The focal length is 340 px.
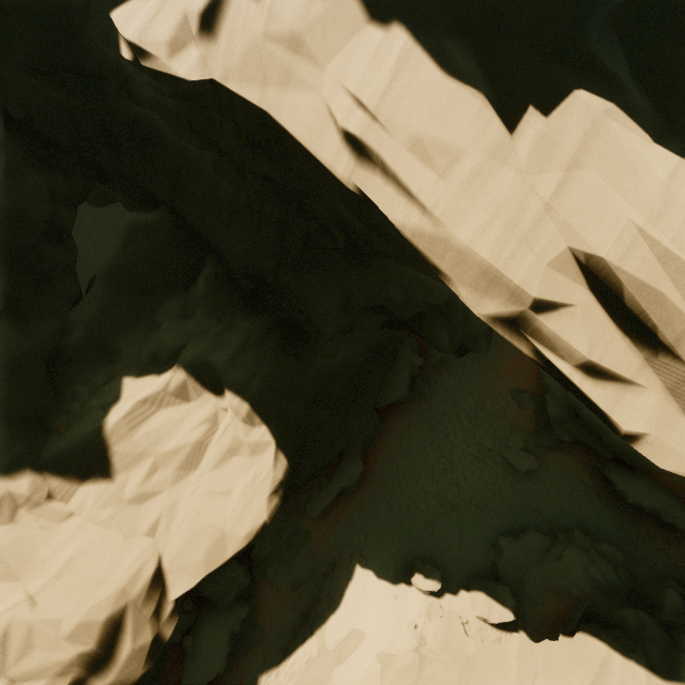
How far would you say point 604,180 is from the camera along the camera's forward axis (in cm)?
495

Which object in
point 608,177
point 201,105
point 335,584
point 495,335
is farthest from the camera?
point 495,335

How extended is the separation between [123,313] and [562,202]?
1217 centimetres

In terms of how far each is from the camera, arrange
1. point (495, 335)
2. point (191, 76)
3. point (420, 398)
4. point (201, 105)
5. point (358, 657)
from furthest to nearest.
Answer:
point (495, 335) > point (420, 398) > point (358, 657) > point (201, 105) > point (191, 76)

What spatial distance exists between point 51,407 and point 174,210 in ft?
23.6

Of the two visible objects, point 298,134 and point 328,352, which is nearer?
point 298,134

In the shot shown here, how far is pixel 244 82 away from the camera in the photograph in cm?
652

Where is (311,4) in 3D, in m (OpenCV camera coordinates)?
(-0.52, -5.80, 5.89)

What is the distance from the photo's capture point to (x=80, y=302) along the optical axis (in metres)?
10.9

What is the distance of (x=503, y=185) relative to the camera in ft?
17.5

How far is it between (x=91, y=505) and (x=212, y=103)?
11.1 metres

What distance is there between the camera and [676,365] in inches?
201

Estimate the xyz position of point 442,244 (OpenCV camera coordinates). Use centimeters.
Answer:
(166, -162, 567)

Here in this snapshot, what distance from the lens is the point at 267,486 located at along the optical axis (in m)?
11.5

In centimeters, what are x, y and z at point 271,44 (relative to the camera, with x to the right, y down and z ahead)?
(-130, -544, 625)

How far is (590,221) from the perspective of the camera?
16.3ft

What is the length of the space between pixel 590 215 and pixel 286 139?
5595 mm

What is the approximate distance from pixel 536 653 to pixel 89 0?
20.1 m

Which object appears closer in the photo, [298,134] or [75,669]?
[298,134]

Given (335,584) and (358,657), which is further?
(335,584)

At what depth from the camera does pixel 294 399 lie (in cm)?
1259

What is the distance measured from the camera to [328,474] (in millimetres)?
15797

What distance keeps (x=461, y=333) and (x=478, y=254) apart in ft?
21.1
